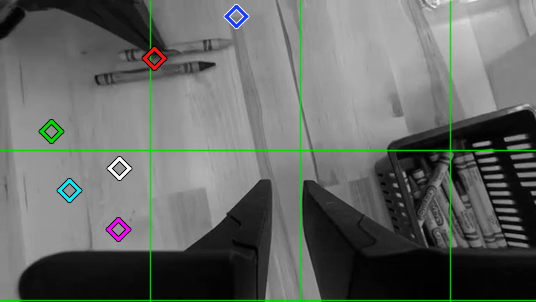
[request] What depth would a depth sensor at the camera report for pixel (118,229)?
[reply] 7.9 in
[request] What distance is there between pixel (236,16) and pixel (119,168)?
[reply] 6.1 in
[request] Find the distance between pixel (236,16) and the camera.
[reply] 9.1 in
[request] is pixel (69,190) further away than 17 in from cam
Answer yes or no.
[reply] No
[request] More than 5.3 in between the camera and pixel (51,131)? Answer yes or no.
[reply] Yes
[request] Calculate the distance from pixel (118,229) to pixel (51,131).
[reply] 3.6 in
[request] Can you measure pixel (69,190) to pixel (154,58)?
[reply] 4.7 in
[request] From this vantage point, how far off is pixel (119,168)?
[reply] 8.1 in
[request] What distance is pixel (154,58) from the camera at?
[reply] 8.6 in
